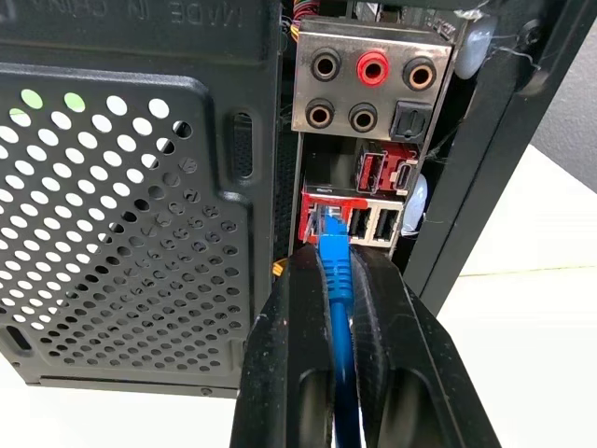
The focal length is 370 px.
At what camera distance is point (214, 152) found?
0.328ft

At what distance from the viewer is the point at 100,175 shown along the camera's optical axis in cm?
10.4

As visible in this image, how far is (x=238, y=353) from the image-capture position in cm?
16.4

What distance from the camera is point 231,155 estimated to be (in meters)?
0.102

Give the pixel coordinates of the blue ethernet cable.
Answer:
(335, 271)

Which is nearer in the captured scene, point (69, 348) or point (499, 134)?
point (499, 134)

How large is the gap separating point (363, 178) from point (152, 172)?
60 millimetres

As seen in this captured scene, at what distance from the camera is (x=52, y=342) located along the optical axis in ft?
0.522

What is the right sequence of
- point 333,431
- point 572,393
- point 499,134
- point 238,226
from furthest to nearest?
point 572,393
point 238,226
point 499,134
point 333,431

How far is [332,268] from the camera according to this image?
0.094 meters

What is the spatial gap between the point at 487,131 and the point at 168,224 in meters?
0.095

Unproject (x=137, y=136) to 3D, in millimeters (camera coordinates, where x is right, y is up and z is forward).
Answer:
(-41, 23, 96)

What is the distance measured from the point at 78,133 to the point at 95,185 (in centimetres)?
1.6

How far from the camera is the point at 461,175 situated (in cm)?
10.4

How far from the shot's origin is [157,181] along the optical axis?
10.5 centimetres

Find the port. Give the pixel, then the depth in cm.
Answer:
(322, 219), 11.1 cm

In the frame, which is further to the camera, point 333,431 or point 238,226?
point 238,226

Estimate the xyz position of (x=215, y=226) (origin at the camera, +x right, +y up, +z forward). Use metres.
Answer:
(-0.025, -0.001, 0.115)
